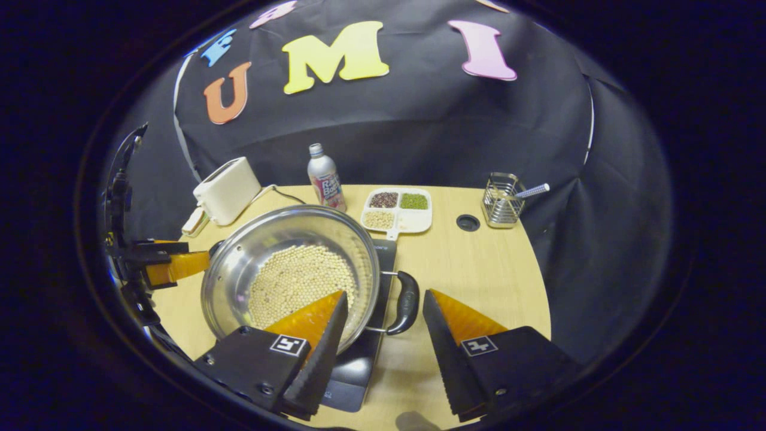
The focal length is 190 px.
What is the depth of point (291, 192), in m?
0.59
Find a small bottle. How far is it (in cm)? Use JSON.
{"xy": [323, 172], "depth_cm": 38.7}
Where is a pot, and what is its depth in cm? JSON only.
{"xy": [301, 225], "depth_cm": 28.4}
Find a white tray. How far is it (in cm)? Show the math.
Position in the image: (410, 219)
Opposite edges: (361, 214), (431, 214)
Span in pixels = 431 − 361 = 70 px
Physical span ≈ 16.2 cm
Distance = focal length × physical span ÷ span in pixels = 190 × 16.2 ÷ 70 = 44.0 cm
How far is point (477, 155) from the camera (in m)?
0.53
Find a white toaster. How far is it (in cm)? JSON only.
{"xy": [227, 190], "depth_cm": 45.0}
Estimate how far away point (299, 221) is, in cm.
27.9
